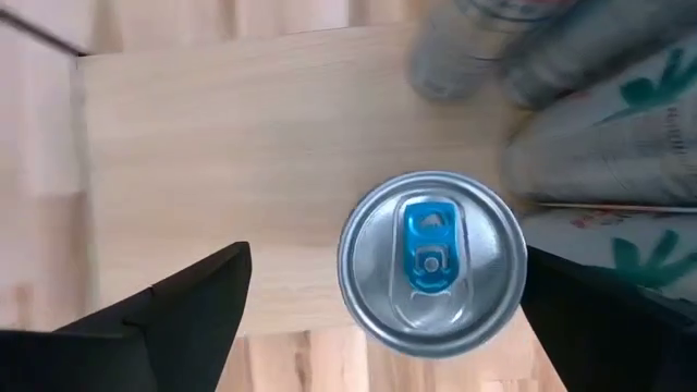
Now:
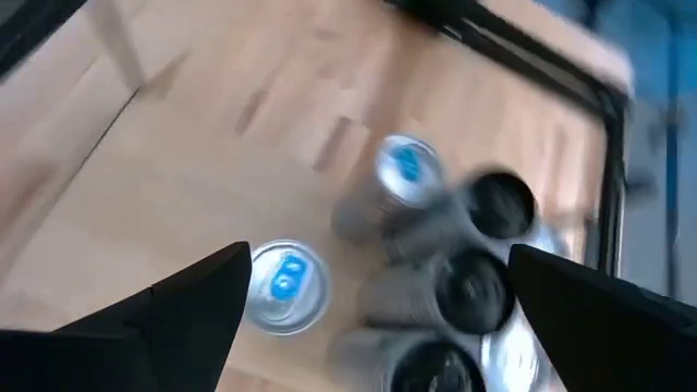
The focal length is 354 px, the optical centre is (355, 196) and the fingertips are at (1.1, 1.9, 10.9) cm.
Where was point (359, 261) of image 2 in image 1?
[478, 121]
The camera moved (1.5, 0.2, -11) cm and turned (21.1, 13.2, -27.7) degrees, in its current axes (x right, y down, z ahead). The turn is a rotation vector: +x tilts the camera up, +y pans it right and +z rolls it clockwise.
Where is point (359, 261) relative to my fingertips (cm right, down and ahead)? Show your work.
Match in image 1: (478, 121)
Lens distortion: small
With the camera's turn undone = (478, 121) rotated by (-21.1, -13.2, 27.7) degrees = (384, 293)
Disparity in y = 293 − 261 = 32 px
Pixels from centre = 293 − 196 = 97 px
Depth = (focal length × move down − pixels from centre × move ahead) / disparity = (354 × 0.2 − 97 × (-11)) / 32 = (70.8 − (-1067)) / 32 = 1137.8 / 32 = 35.6 cm
Right of the camera = (x − centre x) × depth / focal length = (359 − 355) × 35.6 / 354 = 0.4 cm
Down from the camera = (y − centre y) × depth / focal length = (261 − 196) × 35.6 / 354 = 6.5 cm
Offset = (right, down, depth) − fingertips = (0.4, 6.5, 35.6) − (1.1, 1.9, 10.9) = (-0.7, 4.6, 24.7) cm
Between the fingers? no
